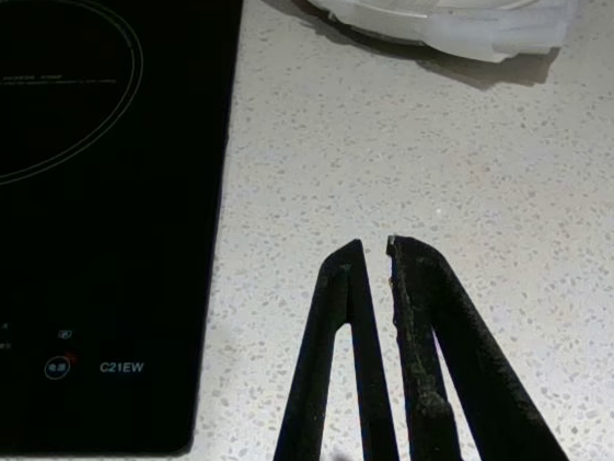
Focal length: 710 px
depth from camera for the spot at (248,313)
36.0cm, roughly.

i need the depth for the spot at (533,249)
It's roughly 37.8cm from the lens.

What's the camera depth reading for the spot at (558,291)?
Roughly 36.1cm from the viewpoint.

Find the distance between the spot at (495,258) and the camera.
That's 37.5cm.

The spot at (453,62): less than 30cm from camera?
nope

